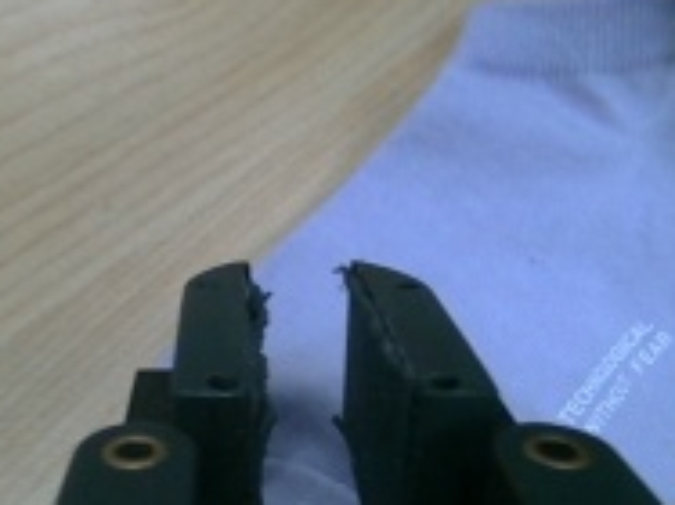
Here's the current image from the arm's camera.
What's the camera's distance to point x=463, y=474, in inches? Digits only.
3.1
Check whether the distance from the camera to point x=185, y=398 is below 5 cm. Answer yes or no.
No
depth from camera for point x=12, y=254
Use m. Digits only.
0.147
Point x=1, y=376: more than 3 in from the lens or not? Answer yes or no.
Yes
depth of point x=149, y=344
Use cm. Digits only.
14.3
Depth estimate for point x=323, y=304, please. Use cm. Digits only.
14.7
